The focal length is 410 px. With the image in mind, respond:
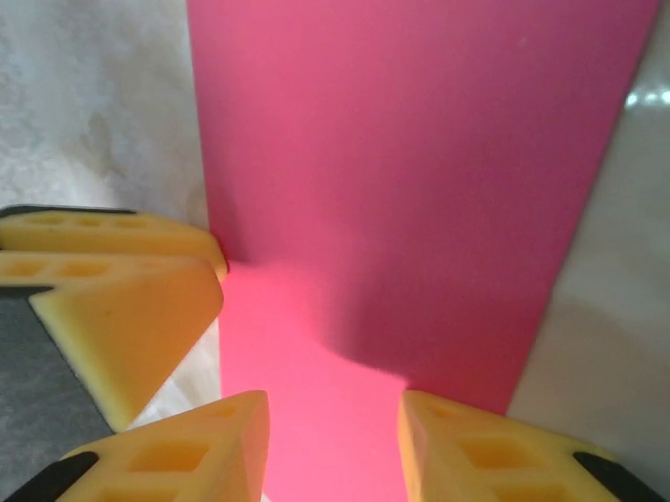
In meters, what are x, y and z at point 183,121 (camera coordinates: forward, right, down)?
(0.119, -0.044, -0.039)

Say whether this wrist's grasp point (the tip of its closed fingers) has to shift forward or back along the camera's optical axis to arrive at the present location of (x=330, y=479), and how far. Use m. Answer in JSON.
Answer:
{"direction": "forward", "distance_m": 0.031}

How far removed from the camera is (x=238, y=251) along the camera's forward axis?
11.9 cm

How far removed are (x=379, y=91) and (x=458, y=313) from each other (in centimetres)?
4.2

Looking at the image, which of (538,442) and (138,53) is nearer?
(538,442)

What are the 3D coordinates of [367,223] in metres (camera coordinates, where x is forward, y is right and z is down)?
(0.082, 0.007, -0.006)

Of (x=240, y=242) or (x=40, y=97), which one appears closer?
(x=240, y=242)

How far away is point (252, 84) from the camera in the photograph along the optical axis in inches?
3.66

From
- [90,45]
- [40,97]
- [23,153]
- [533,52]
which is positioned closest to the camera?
[533,52]

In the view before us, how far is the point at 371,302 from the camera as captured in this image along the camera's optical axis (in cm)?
8.9

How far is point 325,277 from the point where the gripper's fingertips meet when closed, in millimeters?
30

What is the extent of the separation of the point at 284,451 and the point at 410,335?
0.268 feet

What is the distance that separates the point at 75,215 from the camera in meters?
0.124

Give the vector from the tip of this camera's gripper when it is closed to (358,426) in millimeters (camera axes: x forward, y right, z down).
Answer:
(12, 5, 9)

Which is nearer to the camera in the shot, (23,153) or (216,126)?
(216,126)

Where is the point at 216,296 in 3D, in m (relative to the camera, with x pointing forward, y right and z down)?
(0.106, -0.031, 0.011)

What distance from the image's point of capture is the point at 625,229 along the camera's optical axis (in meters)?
0.053

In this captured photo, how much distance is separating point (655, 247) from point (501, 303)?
0.076 feet

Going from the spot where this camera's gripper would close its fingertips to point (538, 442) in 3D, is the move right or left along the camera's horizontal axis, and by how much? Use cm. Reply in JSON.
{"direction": "right", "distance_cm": 3.3}

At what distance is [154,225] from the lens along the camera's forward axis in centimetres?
12.3

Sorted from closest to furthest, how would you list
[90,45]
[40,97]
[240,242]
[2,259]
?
1. [2,259]
2. [240,242]
3. [90,45]
4. [40,97]

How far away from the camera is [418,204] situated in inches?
2.88

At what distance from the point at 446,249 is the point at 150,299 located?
0.062 m

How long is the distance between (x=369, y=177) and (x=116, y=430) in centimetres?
7.0

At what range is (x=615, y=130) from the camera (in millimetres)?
50

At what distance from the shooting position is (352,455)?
112mm
